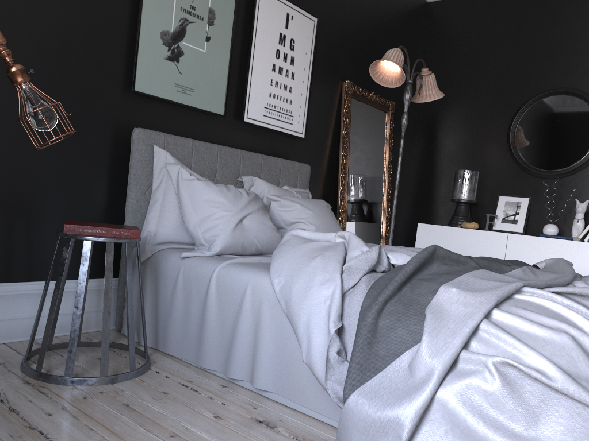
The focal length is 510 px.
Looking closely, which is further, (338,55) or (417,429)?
(338,55)

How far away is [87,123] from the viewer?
304cm

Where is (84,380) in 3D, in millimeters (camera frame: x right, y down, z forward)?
(-955, 684, 2317)

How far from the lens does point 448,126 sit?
590cm

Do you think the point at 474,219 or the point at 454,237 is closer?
the point at 454,237

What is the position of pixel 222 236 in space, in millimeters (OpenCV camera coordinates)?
(-414, 36, 2926)

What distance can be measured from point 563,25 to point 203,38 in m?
3.80

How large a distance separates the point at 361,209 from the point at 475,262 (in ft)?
9.90

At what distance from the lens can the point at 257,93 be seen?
403 cm

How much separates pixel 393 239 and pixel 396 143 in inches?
44.8

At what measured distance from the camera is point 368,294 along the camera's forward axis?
6.65 feet

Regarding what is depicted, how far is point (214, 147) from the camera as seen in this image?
143 inches

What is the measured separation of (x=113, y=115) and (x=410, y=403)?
2504 mm

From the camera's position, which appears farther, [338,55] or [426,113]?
[426,113]

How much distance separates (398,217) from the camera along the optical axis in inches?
243

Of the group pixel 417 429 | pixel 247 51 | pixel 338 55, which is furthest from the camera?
pixel 338 55

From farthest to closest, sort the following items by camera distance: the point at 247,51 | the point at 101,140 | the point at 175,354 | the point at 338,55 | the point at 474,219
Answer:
the point at 474,219 → the point at 338,55 → the point at 247,51 → the point at 101,140 → the point at 175,354

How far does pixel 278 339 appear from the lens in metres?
2.37

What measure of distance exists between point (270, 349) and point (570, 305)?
4.18 ft

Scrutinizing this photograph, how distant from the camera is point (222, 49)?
3711 mm

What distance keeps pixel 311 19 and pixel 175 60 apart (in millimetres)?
1558

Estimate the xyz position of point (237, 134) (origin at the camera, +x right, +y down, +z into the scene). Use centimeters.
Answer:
(-45, -75, 398)

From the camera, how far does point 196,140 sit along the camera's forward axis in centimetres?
351
